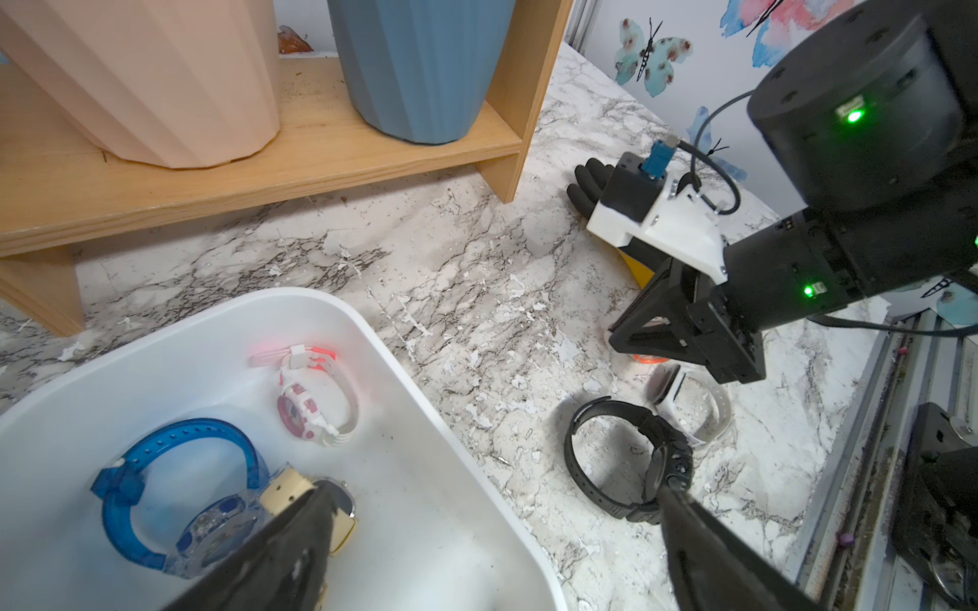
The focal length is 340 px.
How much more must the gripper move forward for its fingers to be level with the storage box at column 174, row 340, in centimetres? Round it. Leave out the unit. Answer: 9
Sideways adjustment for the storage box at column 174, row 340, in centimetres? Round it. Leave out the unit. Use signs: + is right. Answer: -16
